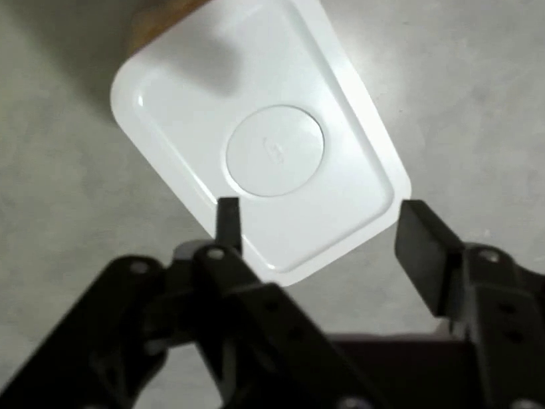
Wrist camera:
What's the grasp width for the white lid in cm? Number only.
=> 10.6
